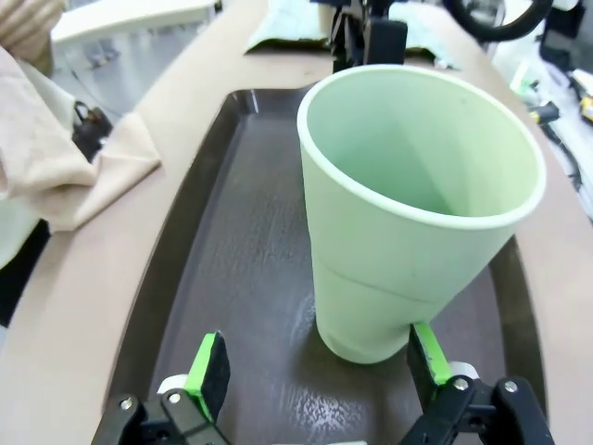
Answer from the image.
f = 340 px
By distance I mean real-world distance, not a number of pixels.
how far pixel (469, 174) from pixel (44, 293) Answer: Straight-line distance, pixel (469, 174) to pixel (44, 293): 32.9 cm.
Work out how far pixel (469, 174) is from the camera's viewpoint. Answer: The camera is separated from pixel (469, 174) by 11.8 cm.
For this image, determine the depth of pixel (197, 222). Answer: The distance between the lens and pixel (197, 222) is 28.2 cm.
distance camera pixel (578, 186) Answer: From where the picture was taken, pixel (578, 186) is about 51.6 cm away.
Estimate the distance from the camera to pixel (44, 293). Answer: From where the picture was taken, pixel (44, 293) is about 24.0 cm away.
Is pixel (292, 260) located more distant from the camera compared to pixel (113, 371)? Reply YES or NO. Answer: YES
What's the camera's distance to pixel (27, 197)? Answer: The camera is separated from pixel (27, 197) by 27.4 cm.
